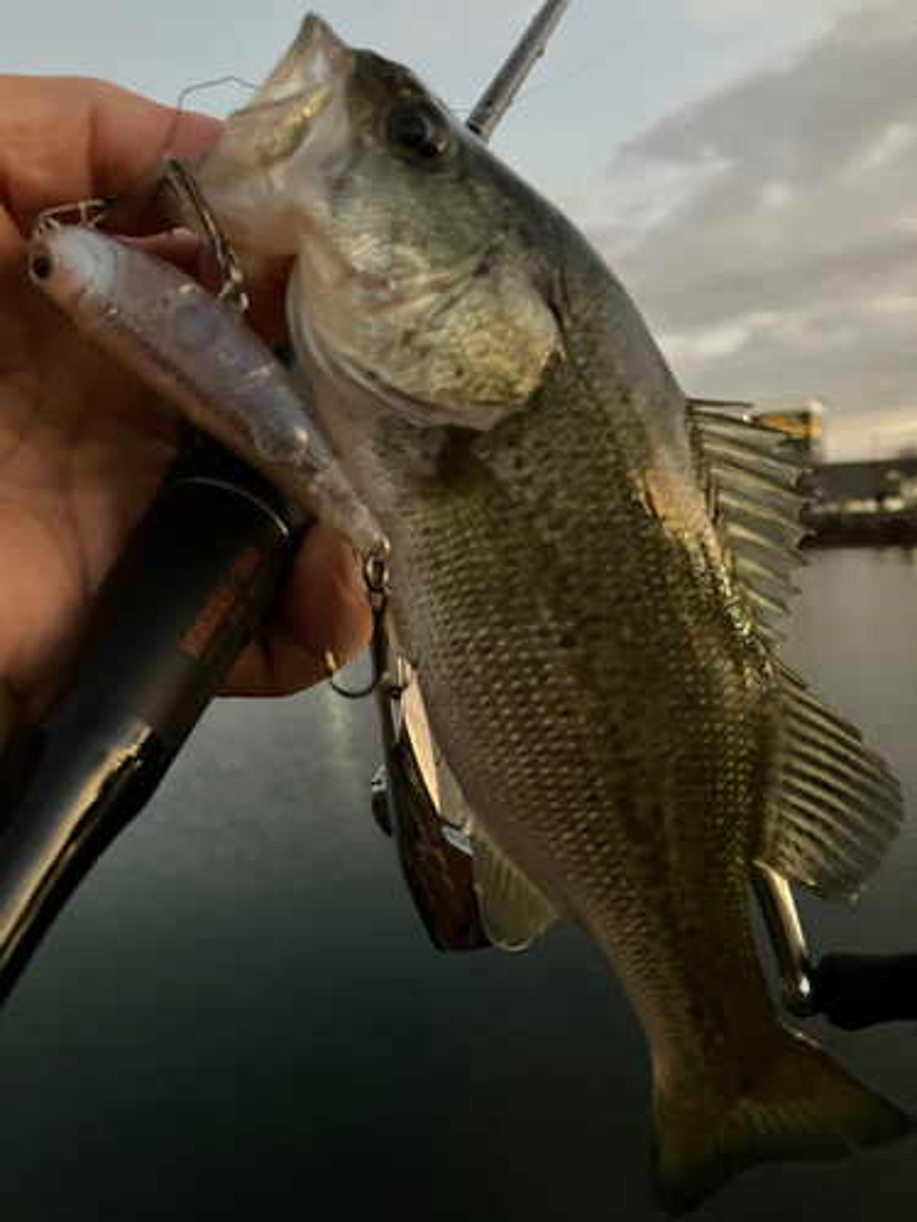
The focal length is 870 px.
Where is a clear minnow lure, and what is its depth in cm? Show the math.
Pixel: (199, 365)
Opposite edges: (45, 223), (385, 541)
Size in pixels = sqrt((385 - 45)**2 + (541 - 223)**2) = 466 px
True size ~ 6.8 cm
Depth = focal length * true size / size in pixels = 870 * 6.8 / 466 = 12.7 cm
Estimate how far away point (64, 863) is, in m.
0.133
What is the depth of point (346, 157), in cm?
13.7
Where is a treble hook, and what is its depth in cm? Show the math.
Pixel: (213, 235)
Opposite edges: (167, 155), (245, 309)
Size in pixels = sqrt((245 - 167)**2 + (309 - 155)**2) = 173 px
True size ~ 2.7 cm
Depth = focal length * true size / size in pixels = 870 * 2.7 / 173 = 13.6 cm
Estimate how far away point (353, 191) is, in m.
0.137
